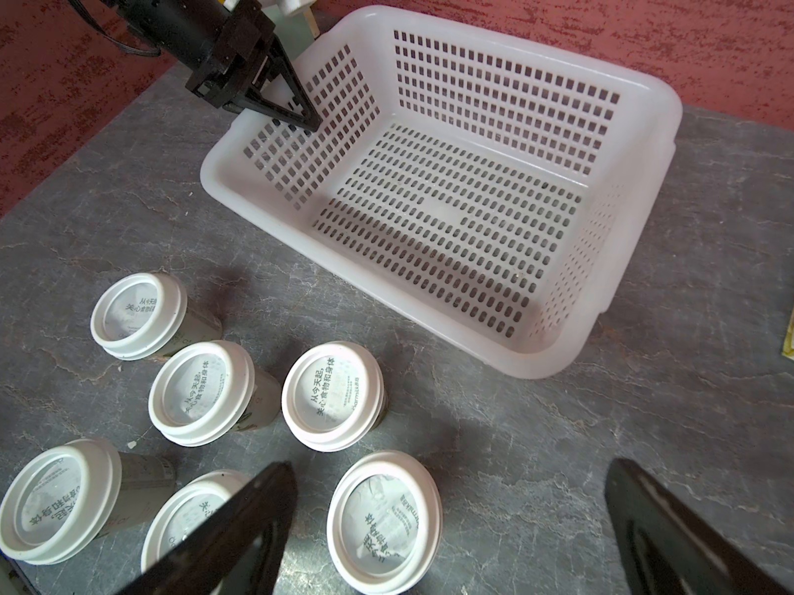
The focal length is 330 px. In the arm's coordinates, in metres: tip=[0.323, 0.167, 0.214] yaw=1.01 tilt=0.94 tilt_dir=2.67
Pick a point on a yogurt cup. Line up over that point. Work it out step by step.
Yogurt cup: pixel (85, 490)
Going straight down, the gripper lands at: (475, 476)
Gap right in the picture ~ -0.258 m
Gap up in the picture ~ -0.010 m
Picture right, in the arm's axes = (cos(yaw), sin(yaw)) = (cos(1.01), sin(1.01)) = (0.532, 0.847)
Picture up, in the arm's axes = (-sin(yaw), cos(yaw)) = (-0.847, 0.532)
Move = gap right * picture right + gap up * picture up = -0.258 * (0.532, 0.847) + (-0.010) * (-0.847, 0.532) = (-0.129, -0.224) m
New position = tip + move = (0.323, 0.167) + (-0.129, -0.224) = (0.194, -0.057) m
Length of the move = sqrt((-0.129)**2 + (-0.224)**2) = 0.258 m
Lined up to begin with (within 0.02 m)? 0.258 >= 0.02, so no
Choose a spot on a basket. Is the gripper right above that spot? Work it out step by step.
Basket: pixel (469, 189)
Going straight down, the gripper lands at: (475, 476)
Gap right in the picture ~ 0.003 m
Gap up in the picture ~ 0.270 m
Picture right, in the arm's axes = (cos(yaw), sin(yaw)) = (cos(1.01), sin(1.01)) = (0.532, 0.847)
Picture up, in the arm's axes = (-sin(yaw), cos(yaw)) = (-0.847, 0.532)
Move = gap right * picture right + gap up * picture up = 0.003 * (0.532, 0.847) + 0.270 * (-0.847, 0.532) = (-0.227, 0.146) m
New position = tip + move = (0.323, 0.167) + (-0.227, 0.146) = (0.096, 0.313) m
Length of the move = sqrt((-0.227)**2 + 0.146**2) = 0.270 m
Lined up (within 0.02 m)? 0.270 >= 0.02, so no
